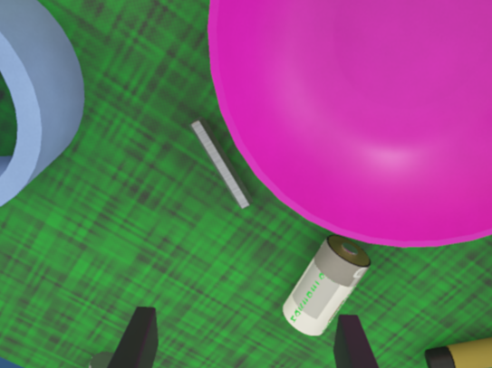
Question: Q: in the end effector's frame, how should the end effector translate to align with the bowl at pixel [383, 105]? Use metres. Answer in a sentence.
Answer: The planar move that aligns the end effector with the bowl at pixel [383, 105] is 0.060 m to the right and 0.026 m up.

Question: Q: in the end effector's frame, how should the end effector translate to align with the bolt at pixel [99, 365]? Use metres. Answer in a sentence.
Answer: The planar move that aligns the end effector with the bolt at pixel [99, 365] is 0.092 m to the left and 0.132 m down.

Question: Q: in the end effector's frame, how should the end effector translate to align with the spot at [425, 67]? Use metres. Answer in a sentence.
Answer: The planar move that aligns the end effector with the spot at [425, 67] is 0.076 m to the right and 0.043 m up.

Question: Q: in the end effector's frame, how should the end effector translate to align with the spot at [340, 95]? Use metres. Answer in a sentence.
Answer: The planar move that aligns the end effector with the spot at [340, 95] is 0.040 m to the right and 0.031 m up.

